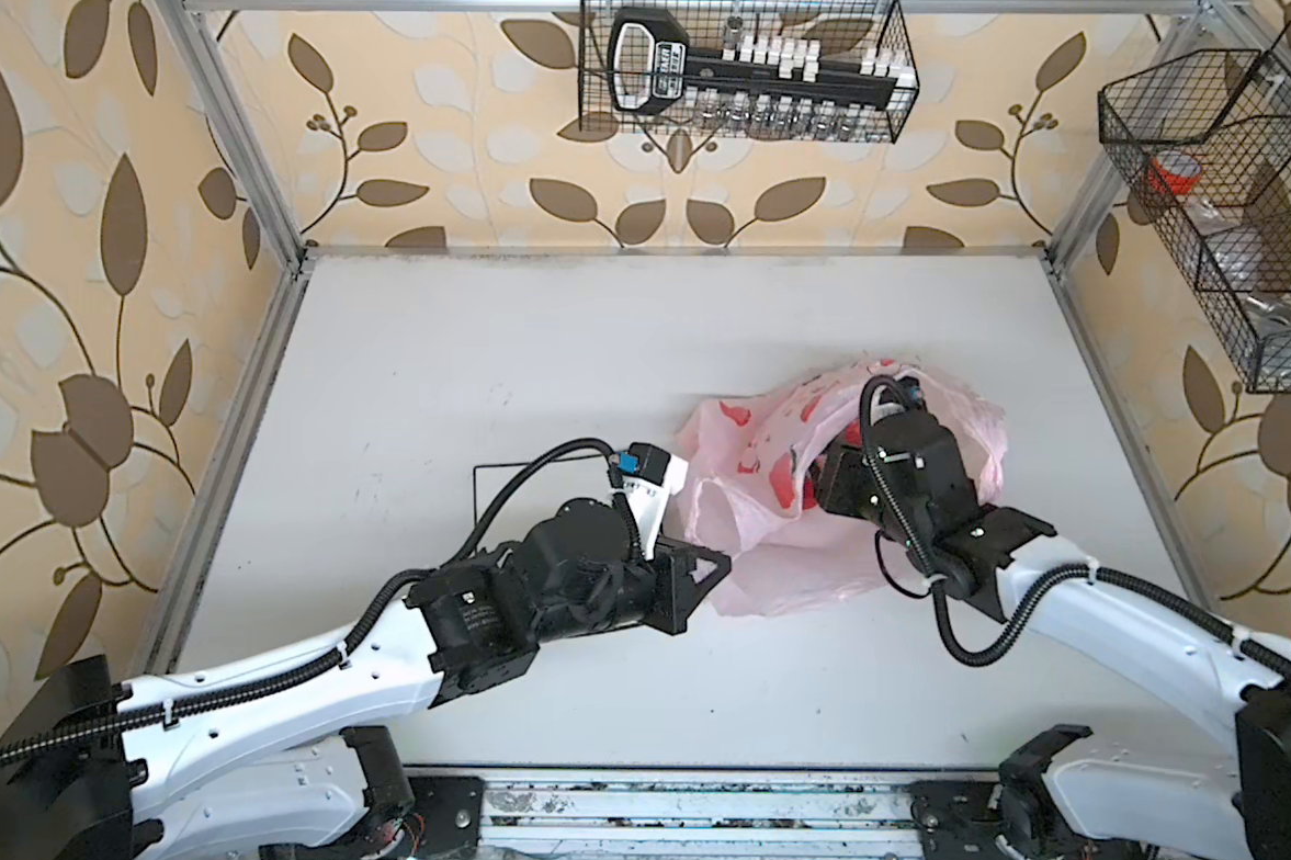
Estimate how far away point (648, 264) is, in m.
1.234
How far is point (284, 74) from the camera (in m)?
1.041
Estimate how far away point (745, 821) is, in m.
0.760
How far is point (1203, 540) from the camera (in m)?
0.966
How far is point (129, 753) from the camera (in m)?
0.426
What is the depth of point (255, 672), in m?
0.479
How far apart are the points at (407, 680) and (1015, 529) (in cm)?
46.2
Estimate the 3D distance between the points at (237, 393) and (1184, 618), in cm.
109.9
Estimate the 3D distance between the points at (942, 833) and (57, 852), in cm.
69.6
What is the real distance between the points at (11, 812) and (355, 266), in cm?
87.3
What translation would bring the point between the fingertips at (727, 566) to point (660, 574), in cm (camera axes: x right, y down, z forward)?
-6.4, -1.8, -8.4
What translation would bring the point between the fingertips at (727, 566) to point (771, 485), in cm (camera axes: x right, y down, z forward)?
5.9, -5.3, 10.9
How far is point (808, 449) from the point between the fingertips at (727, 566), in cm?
14.4
